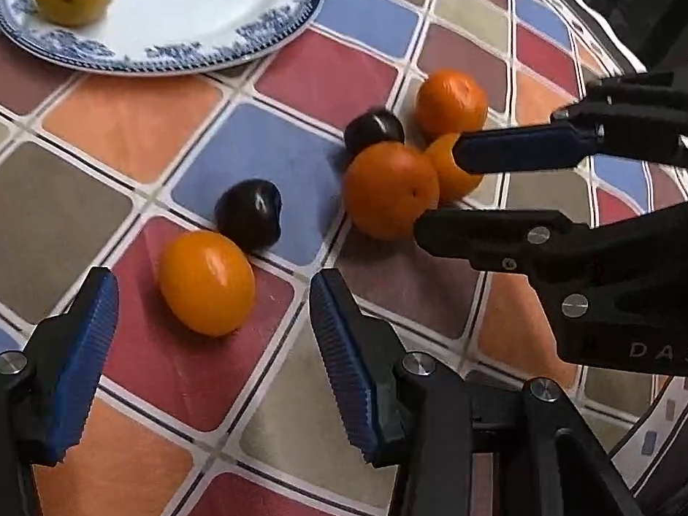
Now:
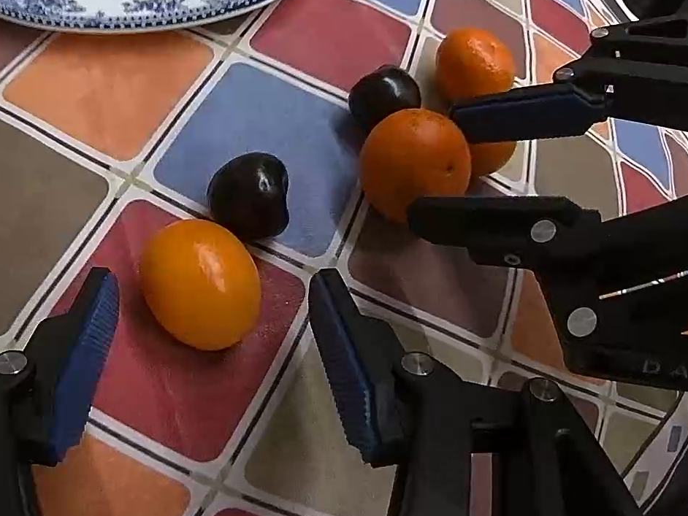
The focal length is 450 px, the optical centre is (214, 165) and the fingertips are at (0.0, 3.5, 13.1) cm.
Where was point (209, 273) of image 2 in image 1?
[215, 272]
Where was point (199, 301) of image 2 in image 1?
[206, 295]
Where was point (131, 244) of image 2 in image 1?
[150, 251]
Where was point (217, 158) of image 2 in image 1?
[224, 183]
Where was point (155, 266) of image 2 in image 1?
[170, 266]
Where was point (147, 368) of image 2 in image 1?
[160, 349]
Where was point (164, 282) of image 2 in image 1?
[178, 279]
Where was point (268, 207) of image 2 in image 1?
[263, 223]
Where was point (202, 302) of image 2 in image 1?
[209, 296]
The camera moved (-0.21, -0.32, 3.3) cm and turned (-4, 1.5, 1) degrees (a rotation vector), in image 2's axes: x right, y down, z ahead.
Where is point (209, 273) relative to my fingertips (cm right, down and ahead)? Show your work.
Match in image 1: (215, 272)
Lens distortion: small
Corrected for the turn = (215, 272) rotated by (4, -1.5, -1) degrees = (205, 239)
Parallax in y = 239 − 273 = -34 px
Pixels from centre = 239 − 165 = 74 px
Depth = (focal length × move down − pixels from centre × move ahead) ÷ parallax = (450 × (-0.32) − 74 × 3.3) ÷ (-34) = (-144 − 244.2) ÷ (-34) = -388.2 ÷ (-34) = 11.4 cm
Right of the camera = (x − centre x) × depth ÷ focal length = (209 − 214) × 11.4 ÷ 450 = -0.1 cm
Down from the camera = (y − centre y) × depth ÷ focal length = (273 − 165) × 11.4 ÷ 450 = 2.7 cm
From the fingertips = (right, down, depth) − fingertips = (-0.1, 2.7, 11.4) − (0.0, 3.5, 13.1) = (-0.1, -0.8, -1.7) cm
Is that point where the fingertips would close? maybe
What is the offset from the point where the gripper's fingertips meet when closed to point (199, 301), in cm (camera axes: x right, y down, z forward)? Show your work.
Match in image 1: (206, 295)
Lens distortion: small
Corrected for the turn = (206, 295) rotated by (4, -1.5, -1) degrees = (196, 262)
Parallax in y = 262 − 301 = -39 px
Pixels from centre = 262 − 165 = 97 px
Depth = (focal length × move down − pixels from centre × move ahead) ÷ parallax = (450 × (-0.32) − 97 × 3.3) ÷ (-39) = (-144 − 320.1) ÷ (-39) = -464.1 ÷ (-39) = 11.9 cm
Right of the camera = (x − centre x) × depth ÷ focal length = (199 − 214) × 11.9 ÷ 450 = -0.4 cm
Down from the camera = (y − centre y) × depth ÷ focal length = (301 − 165) × 11.9 ÷ 450 = 3.6 cm
From the fingertips = (right, down, depth) − fingertips = (-0.4, 3.6, 11.9) − (0.0, 3.5, 13.1) = (-0.4, 0.1, -1.2) cm
Is that point where the fingertips would close? yes
